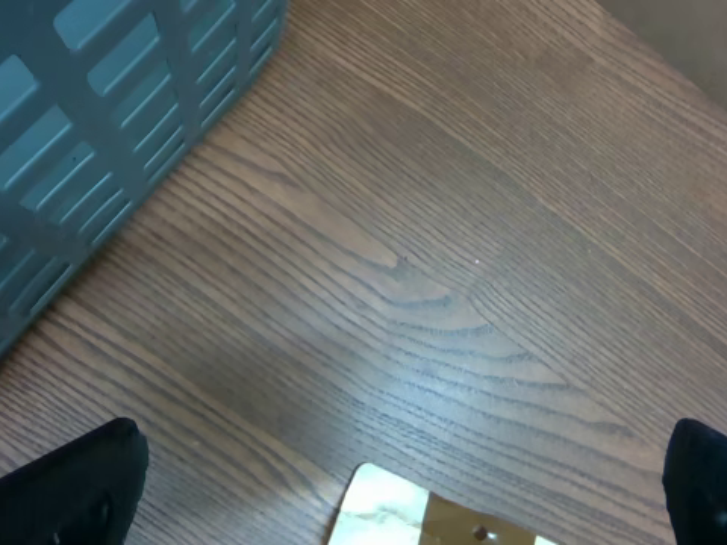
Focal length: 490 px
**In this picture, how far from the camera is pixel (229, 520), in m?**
0.256

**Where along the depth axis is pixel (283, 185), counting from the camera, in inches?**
11.5

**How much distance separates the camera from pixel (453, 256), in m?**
0.302

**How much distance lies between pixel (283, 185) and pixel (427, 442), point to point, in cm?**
17.0

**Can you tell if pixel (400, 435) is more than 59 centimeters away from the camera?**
nope

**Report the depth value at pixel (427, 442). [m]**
0.279

